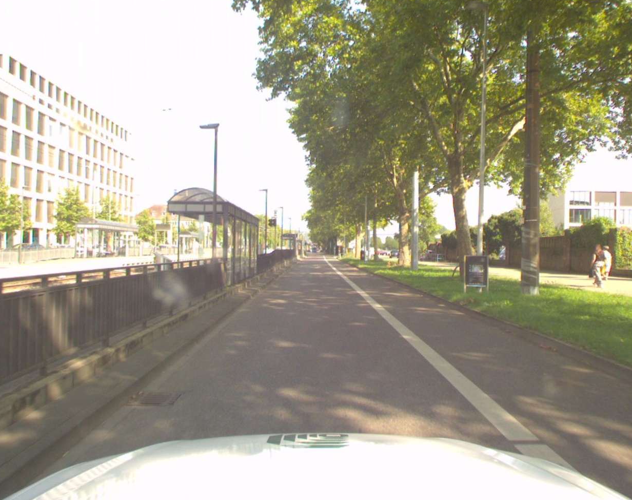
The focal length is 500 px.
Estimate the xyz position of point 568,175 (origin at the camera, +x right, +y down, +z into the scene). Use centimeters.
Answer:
(1717, -499, 3449)

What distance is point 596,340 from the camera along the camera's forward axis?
709 cm

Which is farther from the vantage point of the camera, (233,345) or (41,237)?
(41,237)

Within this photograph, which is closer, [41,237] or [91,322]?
[91,322]

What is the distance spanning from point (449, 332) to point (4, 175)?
6145 cm

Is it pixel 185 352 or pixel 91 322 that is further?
pixel 185 352

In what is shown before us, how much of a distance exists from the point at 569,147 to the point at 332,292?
1638 centimetres

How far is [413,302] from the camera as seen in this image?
13901mm

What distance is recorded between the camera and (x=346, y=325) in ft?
32.4

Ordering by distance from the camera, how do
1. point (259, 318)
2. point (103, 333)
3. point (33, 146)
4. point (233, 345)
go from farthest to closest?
point (33, 146) → point (259, 318) → point (233, 345) → point (103, 333)

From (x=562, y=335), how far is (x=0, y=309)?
923cm

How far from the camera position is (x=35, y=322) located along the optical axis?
4.48 m

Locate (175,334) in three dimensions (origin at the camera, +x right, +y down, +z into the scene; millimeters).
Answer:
(-2284, 1351, 7982)

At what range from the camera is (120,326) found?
6.55 m

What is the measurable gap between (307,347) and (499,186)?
1299 inches

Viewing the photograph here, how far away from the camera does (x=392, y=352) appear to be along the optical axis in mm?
7221

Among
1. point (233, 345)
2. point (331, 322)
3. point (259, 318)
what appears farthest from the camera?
point (259, 318)

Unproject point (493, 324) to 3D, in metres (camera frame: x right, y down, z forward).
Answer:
(3.48, 1.44, 9.95)

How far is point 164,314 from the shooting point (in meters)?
8.92

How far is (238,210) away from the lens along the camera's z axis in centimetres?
1669

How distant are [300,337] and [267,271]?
57.4 feet

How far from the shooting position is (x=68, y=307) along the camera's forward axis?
5.13 meters

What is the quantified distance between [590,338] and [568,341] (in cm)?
29
